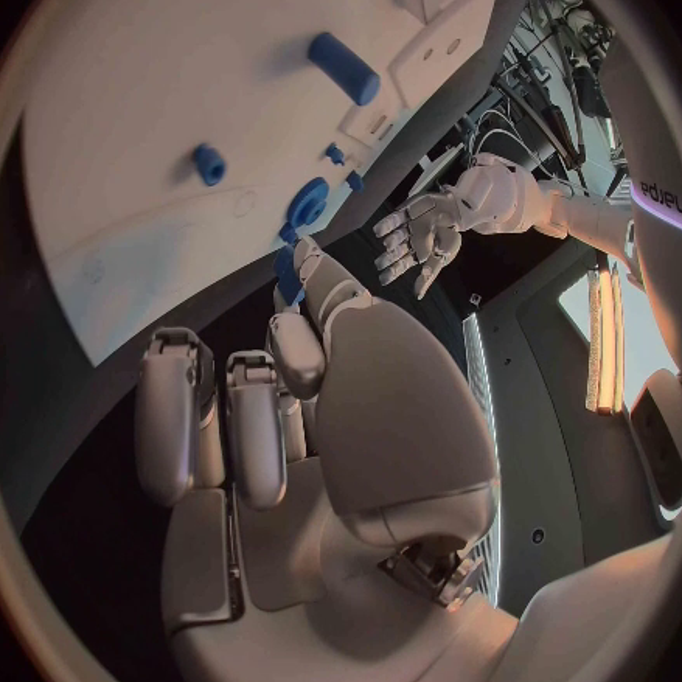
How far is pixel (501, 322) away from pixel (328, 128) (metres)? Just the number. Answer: 3.045
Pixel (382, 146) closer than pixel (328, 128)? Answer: no
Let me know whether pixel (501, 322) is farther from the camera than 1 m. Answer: yes
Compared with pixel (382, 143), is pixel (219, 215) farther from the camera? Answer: no
